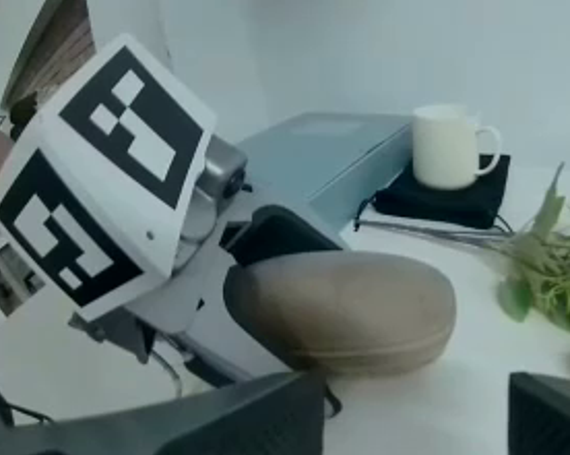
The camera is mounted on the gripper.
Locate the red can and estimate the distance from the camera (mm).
The camera can't see the red can from here.

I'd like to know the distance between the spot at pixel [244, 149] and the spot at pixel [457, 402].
The real-world distance between the spot at pixel [244, 149] and the spot at pixel [457, 402] is approximately 408 millimetres.

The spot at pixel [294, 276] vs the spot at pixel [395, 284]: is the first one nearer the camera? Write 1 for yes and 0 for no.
0

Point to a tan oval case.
[345, 309]

